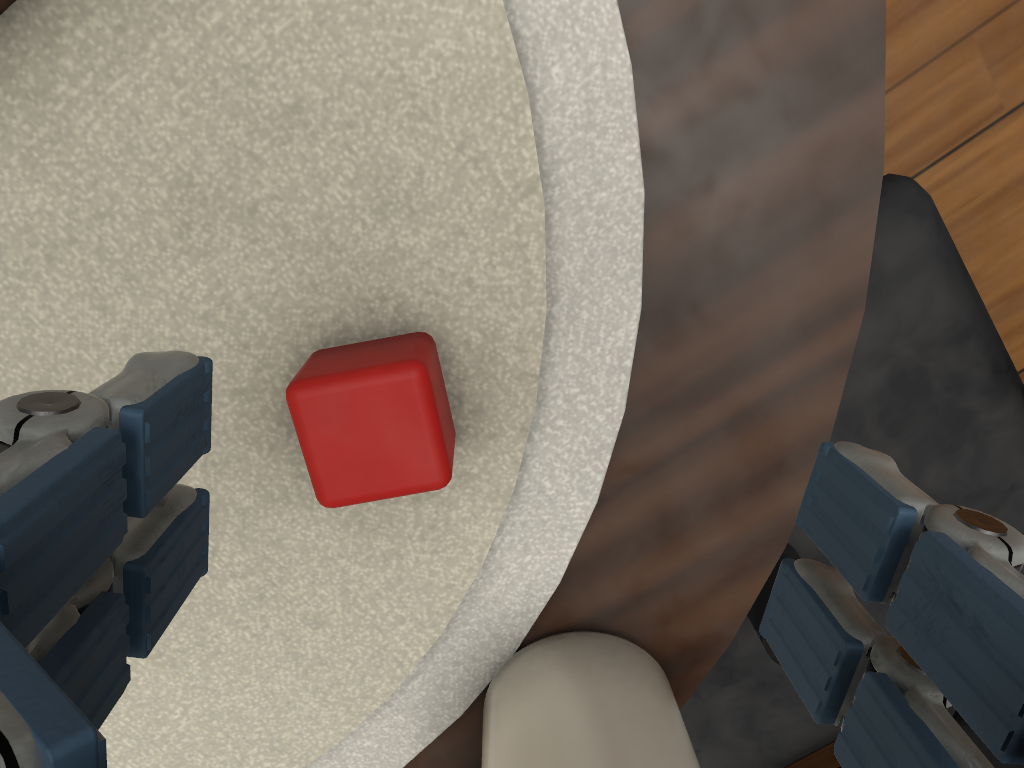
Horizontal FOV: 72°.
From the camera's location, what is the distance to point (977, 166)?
104.9cm

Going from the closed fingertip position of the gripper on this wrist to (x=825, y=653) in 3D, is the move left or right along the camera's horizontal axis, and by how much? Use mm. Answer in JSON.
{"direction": "right", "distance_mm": 59}

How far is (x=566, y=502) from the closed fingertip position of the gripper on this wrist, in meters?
0.18

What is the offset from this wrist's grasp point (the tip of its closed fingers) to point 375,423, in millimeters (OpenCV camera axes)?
(-48, -11, 104)

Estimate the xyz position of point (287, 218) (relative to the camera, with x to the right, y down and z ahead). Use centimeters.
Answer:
(-8.4, -6.2, 26.6)

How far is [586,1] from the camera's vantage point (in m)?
0.25

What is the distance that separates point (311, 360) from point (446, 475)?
0.07 metres

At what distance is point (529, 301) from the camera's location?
0.918 ft

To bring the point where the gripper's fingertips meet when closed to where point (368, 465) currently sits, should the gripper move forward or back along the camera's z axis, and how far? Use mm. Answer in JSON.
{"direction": "forward", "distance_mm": 109}

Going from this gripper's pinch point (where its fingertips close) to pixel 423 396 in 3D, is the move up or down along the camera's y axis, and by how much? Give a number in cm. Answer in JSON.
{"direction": "up", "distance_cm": 2.1}

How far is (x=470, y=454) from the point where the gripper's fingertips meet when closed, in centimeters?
15.5

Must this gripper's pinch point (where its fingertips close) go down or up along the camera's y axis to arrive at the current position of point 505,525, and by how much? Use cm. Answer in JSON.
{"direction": "down", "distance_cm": 3.9}

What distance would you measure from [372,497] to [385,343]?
0.06 meters

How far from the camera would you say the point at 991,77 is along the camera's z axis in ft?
3.31

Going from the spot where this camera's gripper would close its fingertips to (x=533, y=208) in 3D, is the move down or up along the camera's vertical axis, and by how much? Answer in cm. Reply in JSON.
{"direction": "up", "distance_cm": 9.1}

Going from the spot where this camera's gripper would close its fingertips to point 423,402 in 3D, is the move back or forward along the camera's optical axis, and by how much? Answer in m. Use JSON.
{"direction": "forward", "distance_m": 0.103}

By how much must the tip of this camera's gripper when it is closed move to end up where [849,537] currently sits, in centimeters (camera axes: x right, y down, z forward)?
(6.3, 0.3, -1.6)

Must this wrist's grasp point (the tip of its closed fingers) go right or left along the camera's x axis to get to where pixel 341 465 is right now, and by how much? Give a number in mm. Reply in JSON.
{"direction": "left", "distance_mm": 61}

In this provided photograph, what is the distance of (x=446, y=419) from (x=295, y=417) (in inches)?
2.24

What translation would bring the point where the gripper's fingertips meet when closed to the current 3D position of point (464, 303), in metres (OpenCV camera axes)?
(-0.018, -0.057, 0.132)
